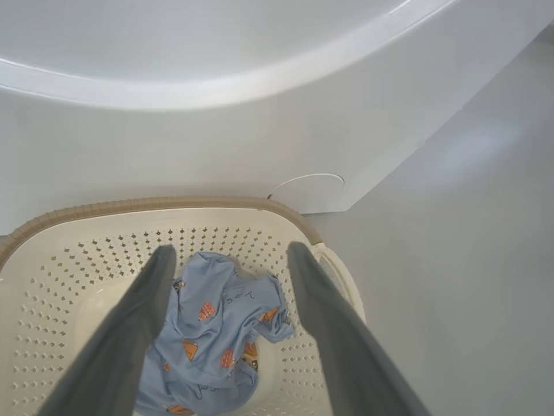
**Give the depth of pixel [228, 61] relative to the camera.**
19.3 cm

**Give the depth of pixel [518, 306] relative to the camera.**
52.6 cm

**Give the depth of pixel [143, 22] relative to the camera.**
15.3 cm

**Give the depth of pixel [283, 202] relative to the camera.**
39.1 cm

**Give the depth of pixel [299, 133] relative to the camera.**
26.0 cm

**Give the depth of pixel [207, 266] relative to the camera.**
34.4 cm

